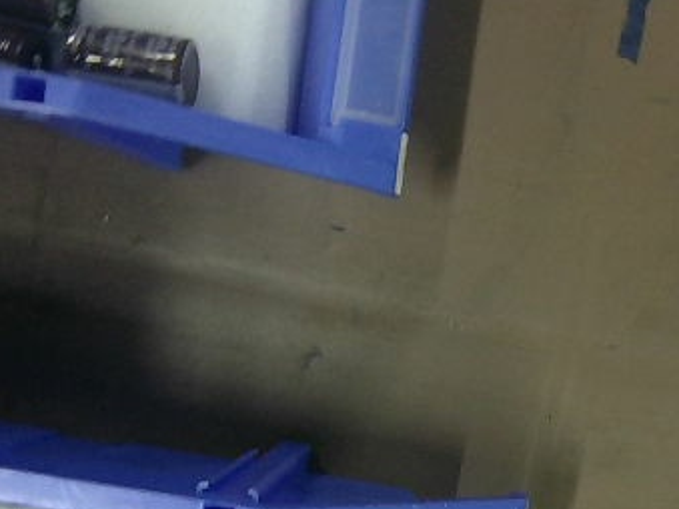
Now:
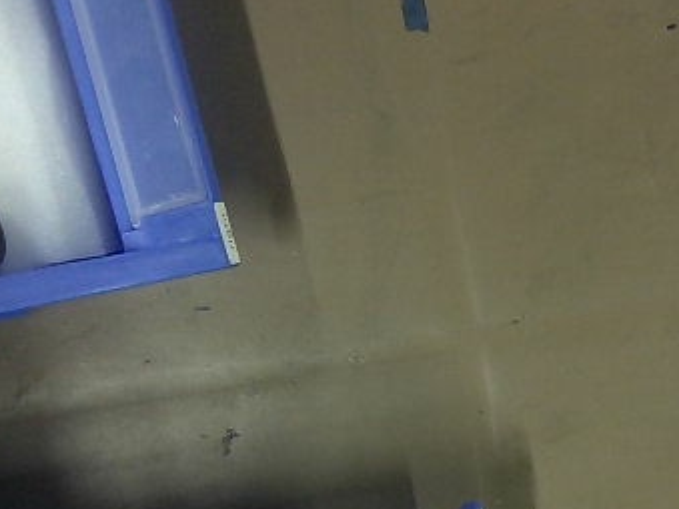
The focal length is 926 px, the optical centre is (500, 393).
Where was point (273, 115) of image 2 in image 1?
[470, 82]
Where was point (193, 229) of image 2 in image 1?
[378, 146]
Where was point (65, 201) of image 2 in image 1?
[266, 80]
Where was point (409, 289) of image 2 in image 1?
[530, 282]
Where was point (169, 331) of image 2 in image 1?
[298, 237]
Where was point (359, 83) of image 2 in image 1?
[557, 84]
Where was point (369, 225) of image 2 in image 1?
[517, 211]
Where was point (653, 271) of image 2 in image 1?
out of view
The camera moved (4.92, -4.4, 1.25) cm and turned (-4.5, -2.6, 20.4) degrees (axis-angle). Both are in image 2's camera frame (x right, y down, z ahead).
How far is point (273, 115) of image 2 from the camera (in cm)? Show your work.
Same point in image 1: (470, 82)
Lens distortion: small
With the camera's turn undone = (470, 82) rotated by (4.5, 2.6, -20.4) degrees = (389, 25)
Shift in x = 389 - 273 = 116 px
Pixels from centre = 389 - 500 = -111 px
Depth = (focal length * move right - pixels from centre * move ahead) / shift = (926 * 4.92 - (-111) * 1.25) / 116 = (4555.92 - (-138.75)) / 116 = 4694.67 / 116 = 40.5 cm
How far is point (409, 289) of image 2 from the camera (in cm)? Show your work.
Same point in image 1: (530, 282)
Lens distortion: small
With the camera's turn undone = (530, 282) rotated by (4.5, 2.6, -20.4) degrees = (518, 198)
Shift in x = 518 - 409 = 109 px
Pixels from centre = 518 - 500 = 18 px
Depth = (focal length * move right - pixels from centre * move ahead) / shift = (926 * 4.92 - 18 * 1.25) / 109 = (4555.92 - 22.5) / 109 = 4533.42 / 109 = 41.6 cm
